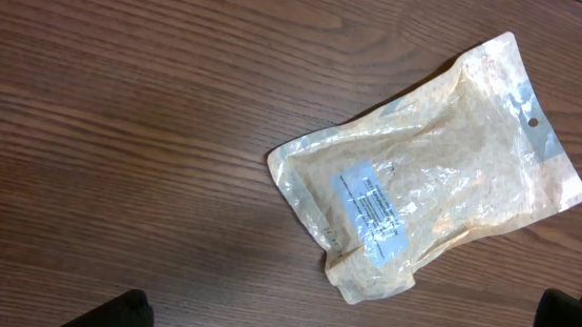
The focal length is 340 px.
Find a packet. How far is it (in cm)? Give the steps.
Pixel: (419, 179)
Edges: (311, 233), (544, 116)
Apparent size = √((544 − 311)² + (233 − 116)²) = 261 px
Real size ≈ 22.1 cm
Depth = focal length × real size / apparent size = 340 × 22.1 / 261 = 28.8 cm
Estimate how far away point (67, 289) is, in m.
0.240
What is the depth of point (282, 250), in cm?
27.2
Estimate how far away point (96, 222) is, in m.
0.241
